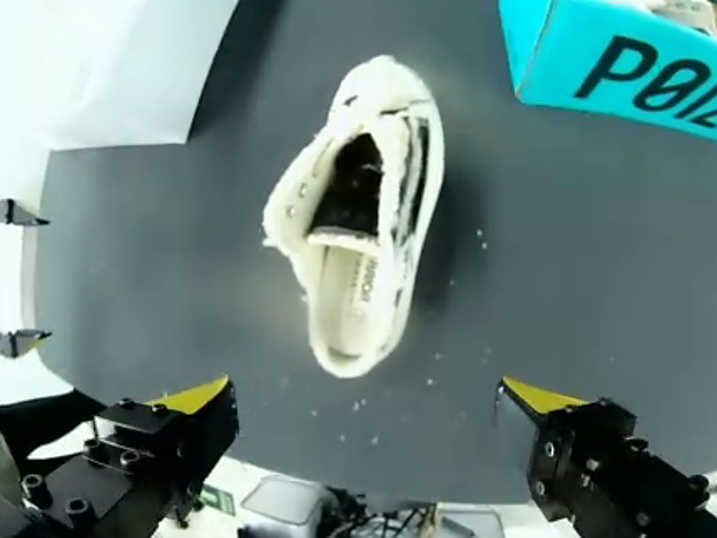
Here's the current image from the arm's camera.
- Which of the white box @ (152,32) and pixel (365,20) is at the greater distance from the camera?
- For the white box @ (152,32) versus pixel (365,20), the deeper object is pixel (365,20).
- Is the shoe @ (360,226) more distant from the camera than 600 mm?
- no
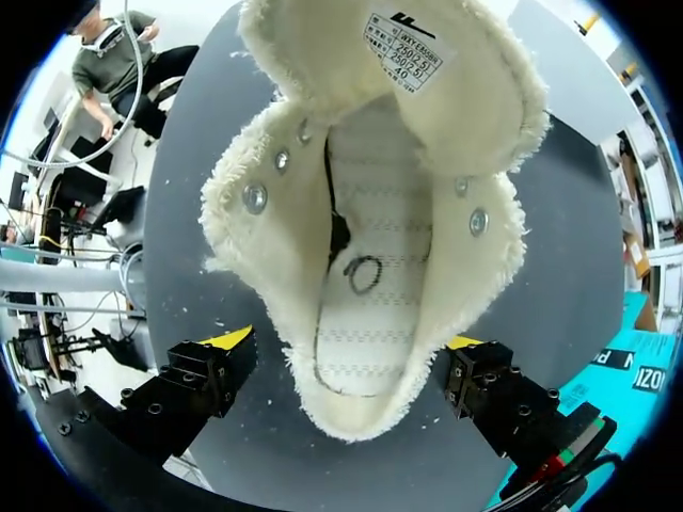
- Which of the shoe @ (374,213) and pixel (278,198) is at the greater distance from the camera?
- For the shoe @ (374,213) versus pixel (278,198), the deeper object is the shoe @ (374,213).
- Is pixel (252,219) more distant from the camera than 100 mm?
- no
